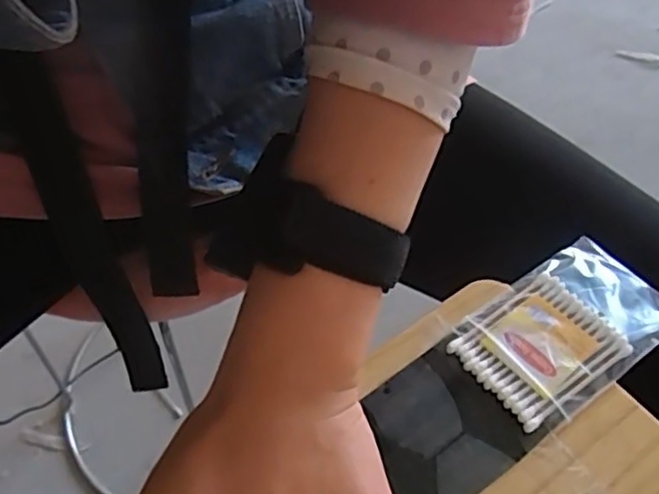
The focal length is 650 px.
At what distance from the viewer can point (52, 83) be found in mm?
324

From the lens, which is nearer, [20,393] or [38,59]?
[38,59]

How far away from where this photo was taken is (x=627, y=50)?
132.3 centimetres

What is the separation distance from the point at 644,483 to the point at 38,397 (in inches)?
29.68

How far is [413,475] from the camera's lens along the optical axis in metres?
0.267

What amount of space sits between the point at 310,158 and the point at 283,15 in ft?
0.464

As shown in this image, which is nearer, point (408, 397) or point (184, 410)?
point (408, 397)

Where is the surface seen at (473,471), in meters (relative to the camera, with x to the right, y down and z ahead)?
(0.060, 0.095, 0.270)

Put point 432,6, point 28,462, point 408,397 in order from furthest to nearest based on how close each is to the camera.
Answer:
1. point 28,462
2. point 408,397
3. point 432,6

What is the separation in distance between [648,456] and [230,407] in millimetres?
180

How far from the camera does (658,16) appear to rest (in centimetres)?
136.3

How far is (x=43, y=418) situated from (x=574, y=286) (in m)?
0.713

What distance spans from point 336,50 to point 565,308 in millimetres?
170

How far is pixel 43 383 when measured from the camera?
837mm

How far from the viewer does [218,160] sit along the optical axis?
0.364 metres

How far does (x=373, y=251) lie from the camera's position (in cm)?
25.0

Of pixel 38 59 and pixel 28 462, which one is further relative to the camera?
pixel 28 462

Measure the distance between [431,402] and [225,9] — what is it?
0.224 meters

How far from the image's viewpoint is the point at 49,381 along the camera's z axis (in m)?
0.842

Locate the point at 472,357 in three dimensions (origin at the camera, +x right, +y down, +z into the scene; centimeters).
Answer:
(6.6, 5.1, 29.8)

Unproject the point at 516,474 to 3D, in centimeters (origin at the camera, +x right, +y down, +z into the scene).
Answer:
(7.9, 9.6, 27.0)

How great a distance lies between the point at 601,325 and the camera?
0.310 m

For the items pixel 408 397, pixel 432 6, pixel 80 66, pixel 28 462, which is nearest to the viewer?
pixel 432 6
